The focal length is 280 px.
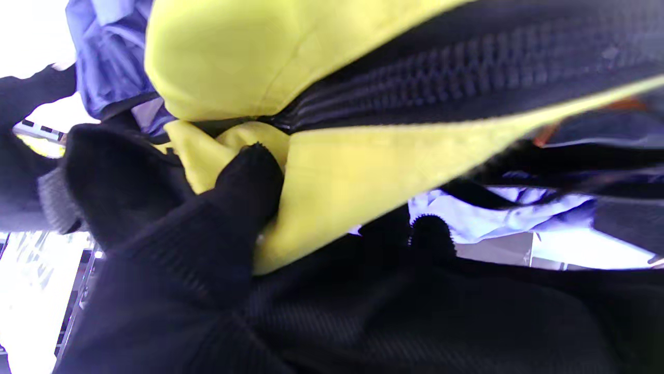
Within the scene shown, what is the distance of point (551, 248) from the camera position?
36.7 centimetres

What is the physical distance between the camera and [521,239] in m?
0.379

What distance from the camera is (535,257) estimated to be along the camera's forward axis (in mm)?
379
